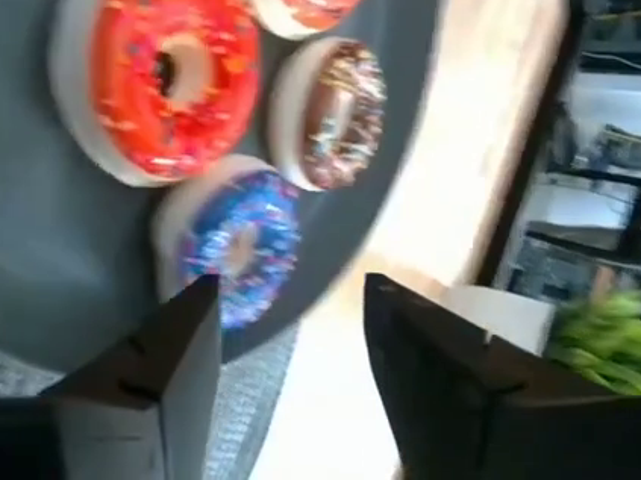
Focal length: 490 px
To crop away whatever lies beyond the small donut at (153, 58), on the side opposite the blue donut at (250, 206), which edge of the image would you trim, left or right? -> Left.
Loading items starting from the right side of the image, is the small donut at (153, 58) loaded after or before the blue donut at (250, 206)? -> After.
If the camera had to face the white underside at (176, 214) squarely, which way would it rotate, left or right? -> Left.
When adding a border on one side to centre the white underside at (176, 214), which side is left without a border, right or left? -> Right.
